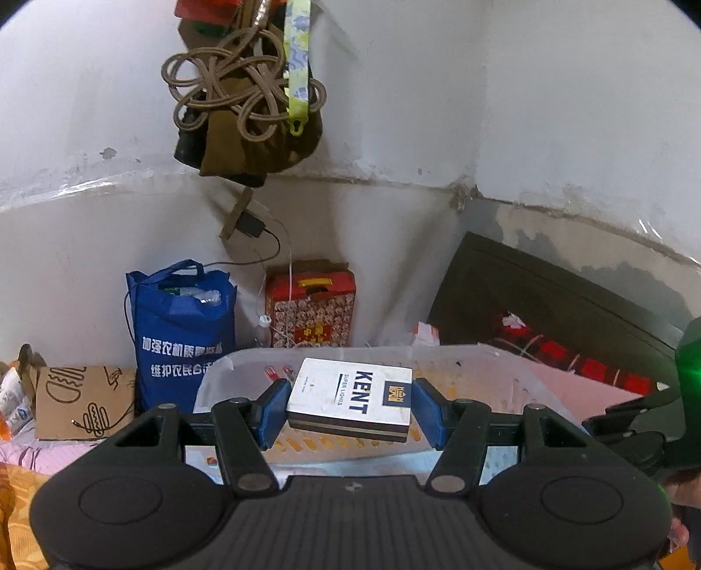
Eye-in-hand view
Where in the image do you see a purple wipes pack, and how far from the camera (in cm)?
not in frame

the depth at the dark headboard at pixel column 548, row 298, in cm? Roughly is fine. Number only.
88

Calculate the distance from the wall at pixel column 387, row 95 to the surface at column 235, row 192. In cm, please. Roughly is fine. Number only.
53

